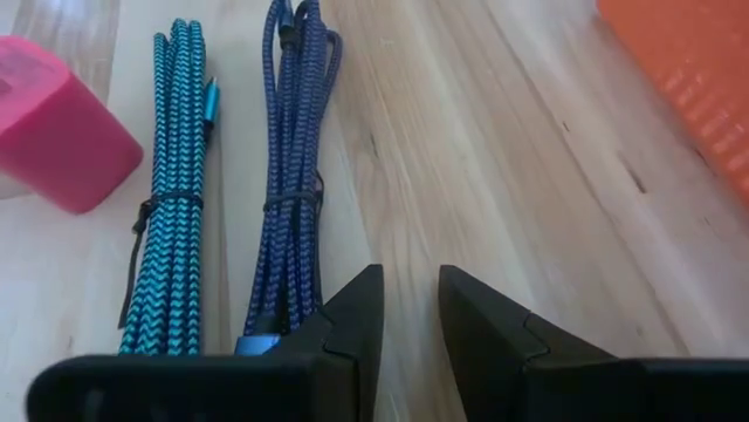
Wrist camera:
Operator: find the forward offset of the orange bin at (685, 35) from the fingertips along the tool axis
(in inches)
Robot: Around 1.6 inches.
Operator: The pink charger plug at (71, 152) is the target. How far do I shift sideways and vertically to align, in inches?
Robot: Left: 3.9 inches and up: 1.3 inches.
Operator: How far laterally do the gripper fingers have to travel to be aligned with the orange bin at (685, 35), in inches?
Robot: Right: 3.6 inches.
Operator: From the end effector's own viewpoint, up or down to point at the orange bin at (685, 35)?
Robot: Up.
Operator: By how much should the gripper move forward to bring its tips level with the pink charger plug at (71, 152), in inches?
Robot: Around 0.5 inches.
